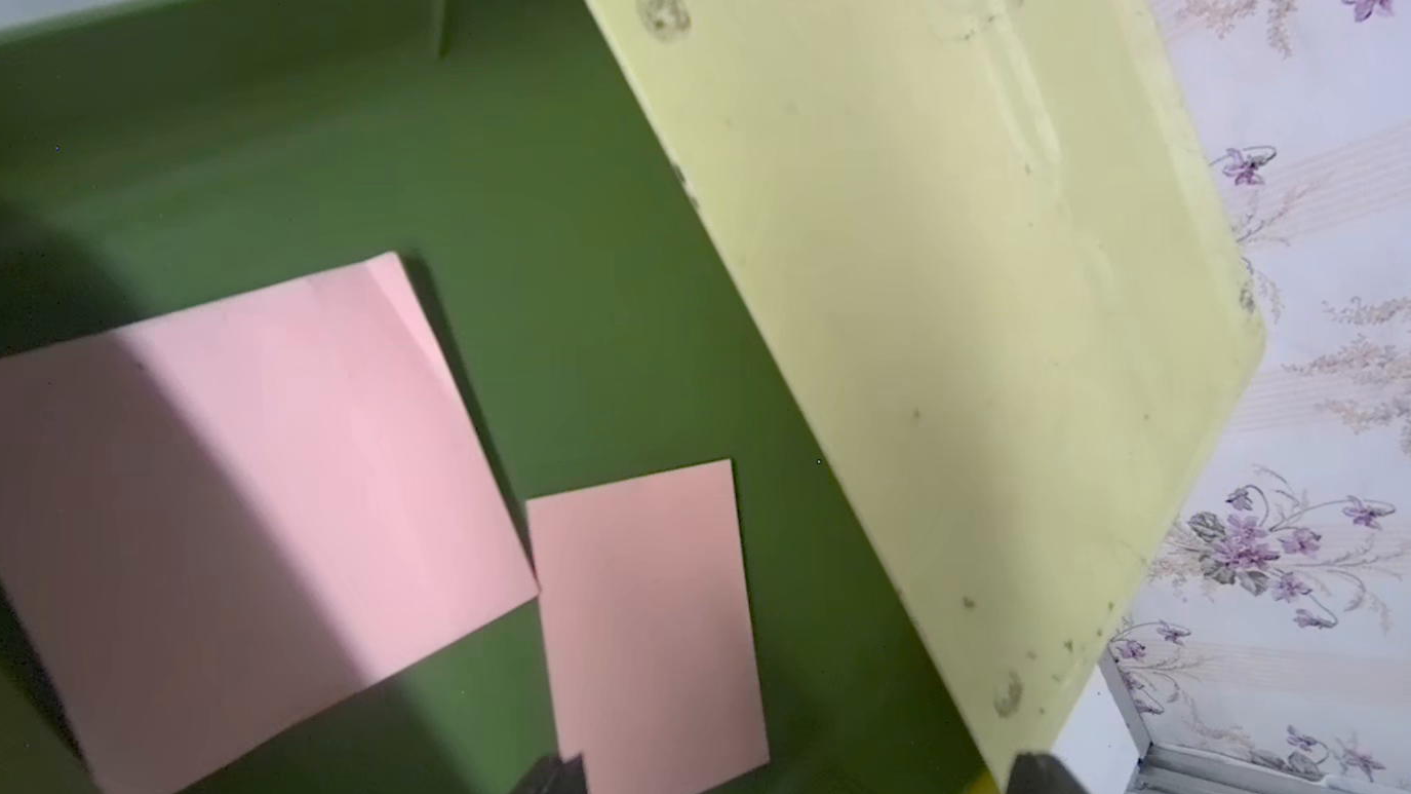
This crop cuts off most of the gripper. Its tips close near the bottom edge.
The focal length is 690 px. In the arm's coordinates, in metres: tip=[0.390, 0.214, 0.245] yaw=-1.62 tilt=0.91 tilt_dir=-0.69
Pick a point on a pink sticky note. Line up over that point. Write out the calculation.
Pink sticky note: at (221, 473)
Spot straight below the gripper: (789, 793)
Error right in the picture ≈ -0.070 m
Error up in the picture ≈ 0.044 m
Picture right, in the arm's axes = (cos(yaw), sin(yaw)) = (cos(-1.62), sin(-1.62)) = (-0.049, -0.999)
Picture up, in the arm's axes = (-sin(yaw), cos(yaw)) = (0.999, -0.049)
Move = error right · picture right + error up · picture up = -0.070 · (-0.049, -0.999) + 0.044 · (0.999, -0.049) = (0.047, 0.068) m
New position = tip + move = (0.390, 0.214) + (0.047, 0.068) = (0.437, 0.282) m
Distance to move = √(0.047² + 0.068²) = 0.083 m
Lined up before moving (within 0.02 m)? 0.083 ≥ 0.02, so no
